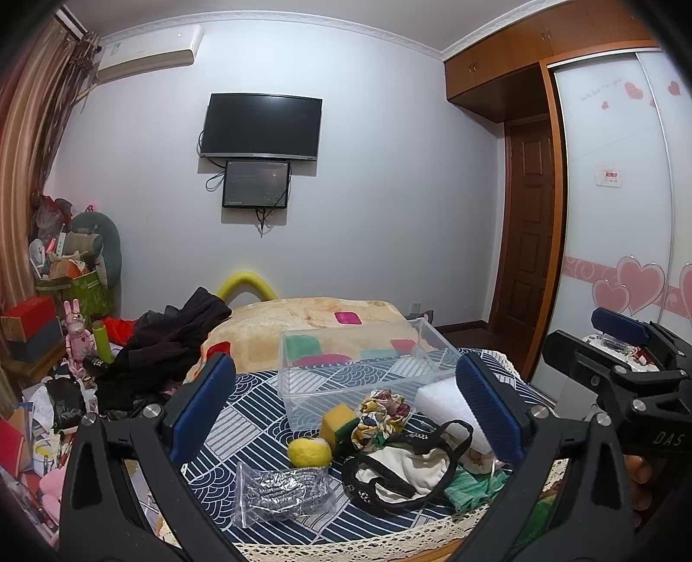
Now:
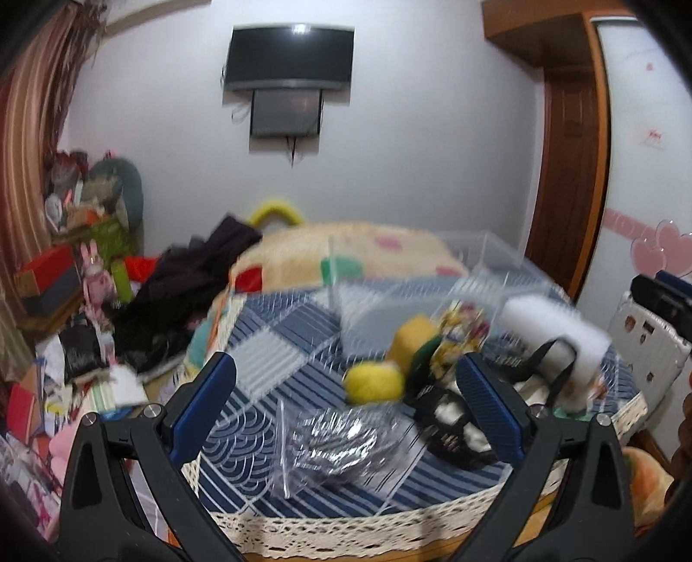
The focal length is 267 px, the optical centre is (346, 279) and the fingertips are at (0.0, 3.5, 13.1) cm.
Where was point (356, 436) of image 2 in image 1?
[291, 489]
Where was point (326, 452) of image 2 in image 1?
[271, 498]
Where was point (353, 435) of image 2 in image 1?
[289, 488]
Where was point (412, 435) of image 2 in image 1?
[340, 490]
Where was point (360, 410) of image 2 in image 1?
[295, 472]
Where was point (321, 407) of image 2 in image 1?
[270, 469]
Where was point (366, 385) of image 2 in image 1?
[301, 454]
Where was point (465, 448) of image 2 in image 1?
[378, 501]
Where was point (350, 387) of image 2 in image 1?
[290, 455]
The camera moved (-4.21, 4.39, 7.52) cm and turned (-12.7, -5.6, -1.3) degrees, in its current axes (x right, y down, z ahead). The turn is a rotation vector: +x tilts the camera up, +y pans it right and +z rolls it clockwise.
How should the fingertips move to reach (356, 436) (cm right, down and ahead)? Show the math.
Same point in image 1: (291, 489)
Lens distortion: too large to triangulate
Depth by eye ≈ 16.1 cm
Right of the camera ≈ 0.7 cm
Down from the camera ≈ 10.9 cm
Offset = (right, down, depth) − fingertips = (0.7, 10.9, 16.1) − (0.0, 3.5, 13.1) = (0.7, 7.4, 3.0) cm
Is that point where the fingertips would close? no
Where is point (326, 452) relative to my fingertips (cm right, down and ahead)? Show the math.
Same point in image 1: (271, 498)
Lens distortion: too large to triangulate
Depth by eye ≈ 15.3 cm
Right of the camera ≈ -1.4 cm
Down from the camera ≈ 11.8 cm
Offset = (right, down, depth) − fingertips = (-1.4, 11.8, 15.3) − (0.0, 3.5, 13.1) = (-1.4, 8.3, 2.2) cm
Is that point where the fingertips would close? no
